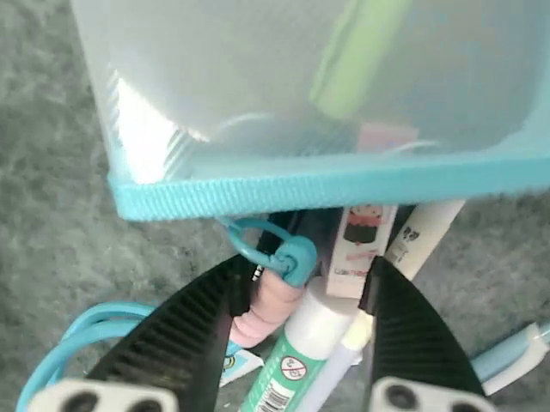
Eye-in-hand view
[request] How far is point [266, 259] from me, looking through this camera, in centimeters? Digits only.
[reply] 11.8
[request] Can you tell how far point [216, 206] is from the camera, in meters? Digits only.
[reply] 0.100
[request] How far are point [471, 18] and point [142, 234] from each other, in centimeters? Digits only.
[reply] 12.3
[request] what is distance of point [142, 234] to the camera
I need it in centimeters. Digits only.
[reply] 13.8
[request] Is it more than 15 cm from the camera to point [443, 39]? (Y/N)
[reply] N
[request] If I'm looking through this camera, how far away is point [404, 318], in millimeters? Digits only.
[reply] 101
